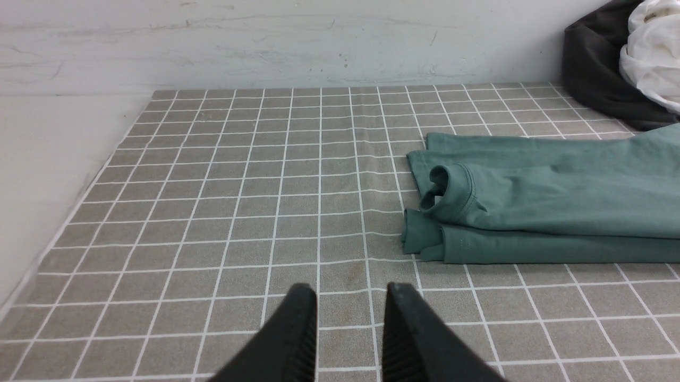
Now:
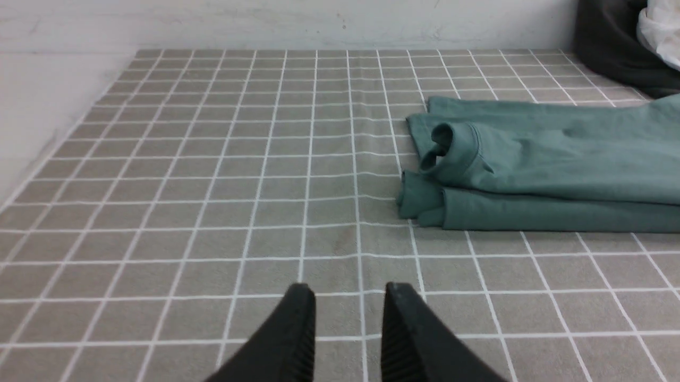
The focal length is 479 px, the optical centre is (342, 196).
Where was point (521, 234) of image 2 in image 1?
[515, 267]
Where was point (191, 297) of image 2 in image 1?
[223, 333]
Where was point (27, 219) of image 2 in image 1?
[70, 262]
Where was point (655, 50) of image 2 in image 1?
[636, 85]
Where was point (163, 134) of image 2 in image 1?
[184, 176]
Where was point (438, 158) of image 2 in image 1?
[436, 198]
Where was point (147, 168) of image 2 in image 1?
[172, 210]
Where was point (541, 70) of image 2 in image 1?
[532, 104]
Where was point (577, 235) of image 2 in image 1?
[565, 267]
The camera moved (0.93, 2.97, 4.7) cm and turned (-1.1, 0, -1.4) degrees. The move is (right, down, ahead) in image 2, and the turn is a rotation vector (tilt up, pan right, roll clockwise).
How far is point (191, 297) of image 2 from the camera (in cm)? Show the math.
Match in image 1: (223, 333)
Lens distortion: small
With the camera's turn undone = (223, 333) rotated by (1.1, 0, 1.4) degrees = (220, 320)
Disparity in x = 220 − 191 = 29 px
Pixels from centre = 220 − 342 = -122 px
Depth = (focal length × move right − pixels from centre × move ahead) ÷ disparity = (479 × 0.93 − (-122) × 4.7) ÷ 29 = (445.47 − (-573.4)) ÷ 29 = 1018.87 ÷ 29 = 35.1 cm
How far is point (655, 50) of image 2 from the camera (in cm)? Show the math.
Match in image 1: (636, 85)
Lens distortion: small
With the camera's turn undone = (636, 85) rotated by (1.1, 0, 1.4) degrees = (640, 83)
Disparity in y = 83 − 50 = 33 px
Pixels from centre = 83 − 196 = -113 px
Depth = (focal length × move down − pixels from centre × move ahead) ÷ disparity = (479 × 2.97 − (-113) × 4.7) ÷ 33 = (1422.63 − (-531.1)) ÷ 33 = 1953.73 ÷ 33 = 59.2 cm
